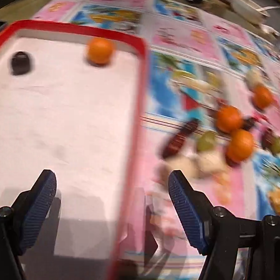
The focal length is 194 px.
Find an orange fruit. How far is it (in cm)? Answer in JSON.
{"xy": [100, 51], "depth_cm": 22.2}
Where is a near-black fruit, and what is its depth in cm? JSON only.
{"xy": [21, 62], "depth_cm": 20.5}
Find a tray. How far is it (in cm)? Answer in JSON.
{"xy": [141, 85], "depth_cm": 20.4}
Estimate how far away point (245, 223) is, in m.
0.065
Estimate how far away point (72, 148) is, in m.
0.176
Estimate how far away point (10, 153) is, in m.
0.164
